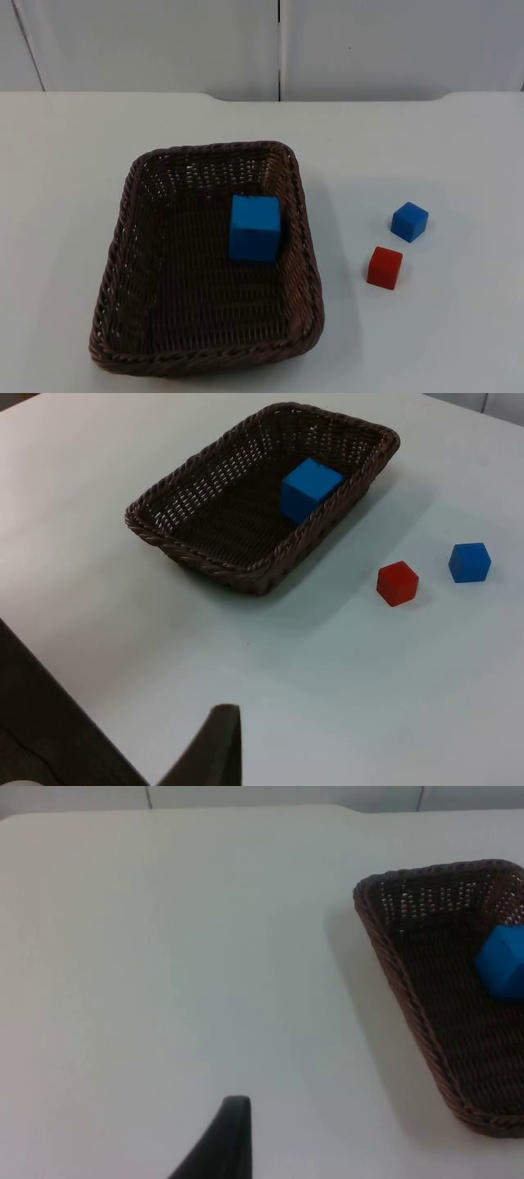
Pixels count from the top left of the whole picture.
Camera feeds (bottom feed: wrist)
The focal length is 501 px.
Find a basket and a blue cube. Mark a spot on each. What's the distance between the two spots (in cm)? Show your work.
Basket: pixel (393, 967), depth ≈ 44.8 cm
Blue cube: pixel (503, 961), depth ≈ 47.1 cm
Gap across the image ≈ 10.8 cm
Depth gap = 47.1 − 44.8 = 2.3 cm
Distance = √(gap across the image² + depth gap²) = √(10.8² + 2.3²) = 11.0 cm
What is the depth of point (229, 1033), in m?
0.478
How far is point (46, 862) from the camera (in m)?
0.646
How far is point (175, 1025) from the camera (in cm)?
48.2
